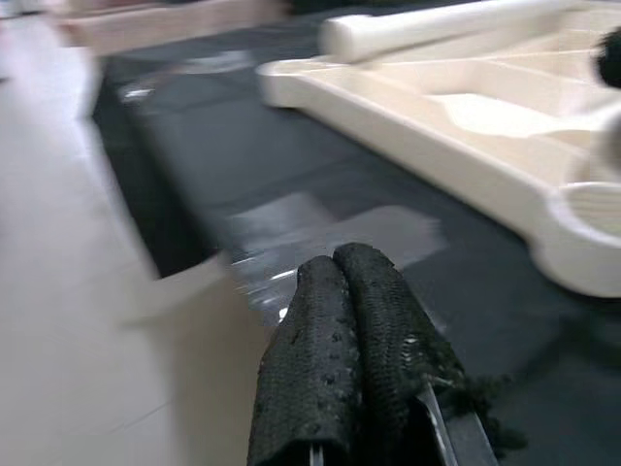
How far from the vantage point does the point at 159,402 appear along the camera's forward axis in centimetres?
83.5

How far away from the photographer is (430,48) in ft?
1.396

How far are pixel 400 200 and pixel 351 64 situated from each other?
0.200m

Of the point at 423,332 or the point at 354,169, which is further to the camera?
the point at 354,169

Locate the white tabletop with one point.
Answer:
[504, 126]

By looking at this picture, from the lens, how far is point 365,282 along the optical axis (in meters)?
0.075

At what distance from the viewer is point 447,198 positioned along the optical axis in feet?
0.855

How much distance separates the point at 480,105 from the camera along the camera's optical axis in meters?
0.369

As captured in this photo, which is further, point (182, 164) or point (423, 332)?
point (182, 164)

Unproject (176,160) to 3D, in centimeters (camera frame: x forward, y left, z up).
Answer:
(36.1, 12.6, 6.5)

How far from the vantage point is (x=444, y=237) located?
23.1 centimetres

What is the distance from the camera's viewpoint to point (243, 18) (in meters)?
1.048

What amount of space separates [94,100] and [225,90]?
18.28 inches

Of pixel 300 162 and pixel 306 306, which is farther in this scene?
pixel 300 162

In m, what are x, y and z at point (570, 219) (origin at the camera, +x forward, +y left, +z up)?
(0.188, -0.123, 0.006)

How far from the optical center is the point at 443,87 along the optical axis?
401 mm

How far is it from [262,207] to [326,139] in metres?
0.110

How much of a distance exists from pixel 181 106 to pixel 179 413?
65.8 centimetres
